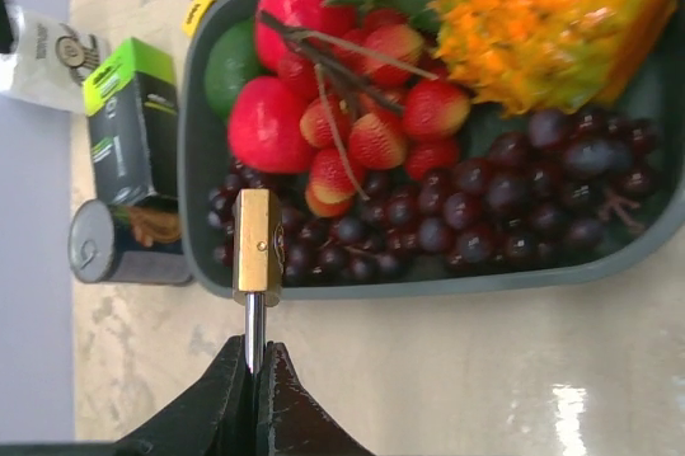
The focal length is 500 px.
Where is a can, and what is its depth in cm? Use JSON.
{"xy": [121, 244], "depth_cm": 41.6}
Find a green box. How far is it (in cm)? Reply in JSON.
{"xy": [130, 94], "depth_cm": 50.5}
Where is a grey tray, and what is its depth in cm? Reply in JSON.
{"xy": [655, 95], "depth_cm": 25.6}
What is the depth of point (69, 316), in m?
0.656
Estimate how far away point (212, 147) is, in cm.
44.9
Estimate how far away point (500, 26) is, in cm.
23.8
